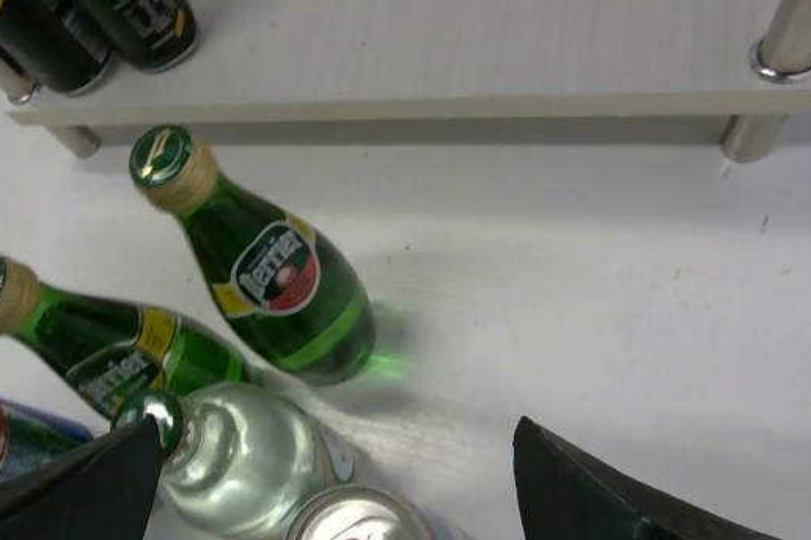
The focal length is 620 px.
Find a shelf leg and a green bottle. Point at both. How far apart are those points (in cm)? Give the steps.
Shelf leg: at (788, 54), depth: about 27.9 cm
Green bottle: at (285, 286), depth: about 26.4 cm
Gap in the image plane: about 25.2 cm
Depth gap = 27.9 - 26.4 = 1.5 cm
Straight-line distance = sqrt(gap in the image plane^2 + depth gap^2) = sqrt(25.2^2 + 1.5^2) = 25.2 cm
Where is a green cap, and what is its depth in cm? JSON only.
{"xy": [134, 404], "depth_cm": 20.1}
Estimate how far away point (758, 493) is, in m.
0.29
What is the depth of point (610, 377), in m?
0.32
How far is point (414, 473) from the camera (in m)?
0.34
